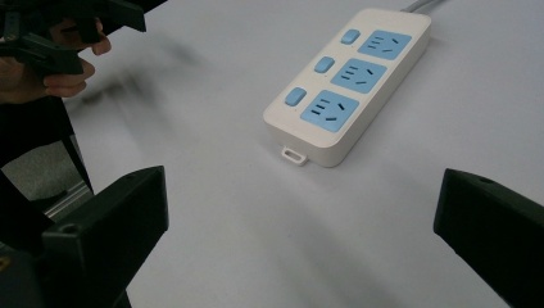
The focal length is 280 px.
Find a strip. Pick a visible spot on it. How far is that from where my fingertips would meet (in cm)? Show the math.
Where the fingertips would meet: pixel (293, 170), depth ≈ 11.2 cm
Strip: pixel (349, 82), depth ≈ 22.2 cm
Ahead = object depth − fingertip depth = 22.2 − 11.2 = 11.0 cm
Right of the fingertips ≈ 5.3 cm
Down from the fingertips ≈ -6.3 cm
Straight-line distance = √(ahead² + right² + down²) = √(11.0² + 5.3² + (-6.3)²) = 13.7 cm
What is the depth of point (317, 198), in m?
0.21
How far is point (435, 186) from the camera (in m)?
0.19
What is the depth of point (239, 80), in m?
0.31
